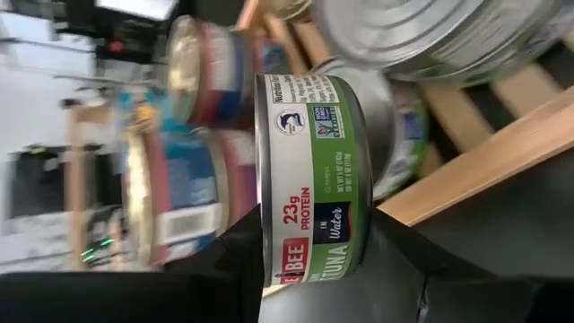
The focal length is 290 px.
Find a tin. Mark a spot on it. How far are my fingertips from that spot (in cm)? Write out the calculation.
Where the fingertips would meet: pixel (316, 215), depth ≈ 11.0 cm
Tin: pixel (309, 170), depth ≈ 8.3 cm
Forward = object depth - fingertip depth = 8.3 - 11.0 = -2.7 cm
Right of the fingertips ≈ -0.4 cm
Down from the fingertips ≈ -1.7 cm
Distance = √(forward² + right² + down²) = √((-2.7)² + (-0.4)² + (-1.7)²) = 3.2 cm
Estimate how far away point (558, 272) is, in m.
0.113
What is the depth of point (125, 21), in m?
2.141
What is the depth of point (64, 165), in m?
2.716
